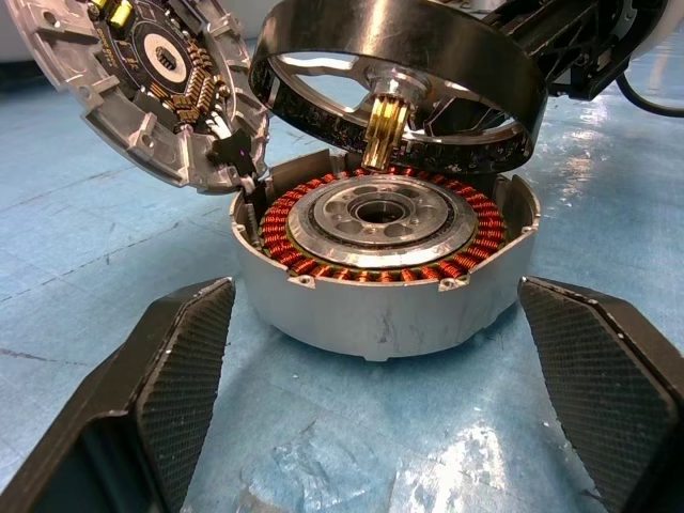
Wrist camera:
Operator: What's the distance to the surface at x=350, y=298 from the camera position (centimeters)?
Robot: Roughly 10.2 cm.
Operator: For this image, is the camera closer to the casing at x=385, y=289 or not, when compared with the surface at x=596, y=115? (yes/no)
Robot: Yes.
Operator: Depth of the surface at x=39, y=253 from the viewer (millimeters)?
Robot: The surface at x=39, y=253 sits about 183 mm away.
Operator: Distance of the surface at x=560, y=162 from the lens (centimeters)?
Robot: About 23.8 cm from the camera.
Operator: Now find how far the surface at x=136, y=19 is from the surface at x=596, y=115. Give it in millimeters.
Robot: It comes to 309 mm.
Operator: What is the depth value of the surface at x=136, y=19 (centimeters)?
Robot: Approximately 12.3 cm.
